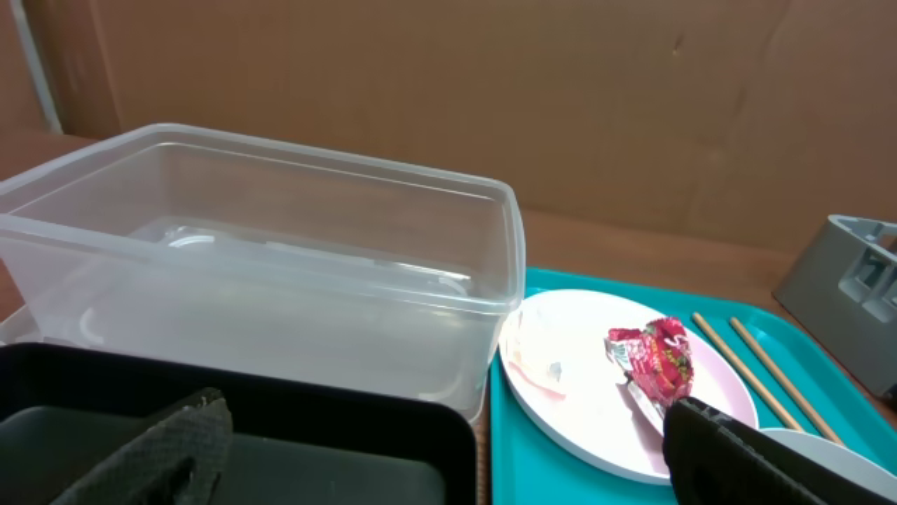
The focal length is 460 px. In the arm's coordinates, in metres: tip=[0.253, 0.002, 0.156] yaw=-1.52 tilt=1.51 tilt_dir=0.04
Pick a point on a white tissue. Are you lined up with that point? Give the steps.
White tissue: pixel (530, 357)
Going straight down, the gripper lands: below the image
Error right in the image ≈ 0.088 m
Error up in the image ≈ 0.196 m
Image right, in the arm's axes = (cos(yaw), sin(yaw)) = (cos(-1.52), sin(-1.52)) = (0.051, -0.999)
Image up, in the arm's axes = (-sin(yaw), cos(yaw)) = (0.999, 0.051)
Move = error right × image right + error up × image up = 0.088 × (0.051, -0.999) + 0.196 × (0.999, 0.051) = (0.200, -0.078) m
New position = tip + move = (0.253, 0.002) + (0.200, -0.078) = (0.453, -0.076) m
Distance to move = √(0.200² + (-0.078)²) = 0.215 m
Lined up (within 0.02 m)? 0.215 ≥ 0.02, so no
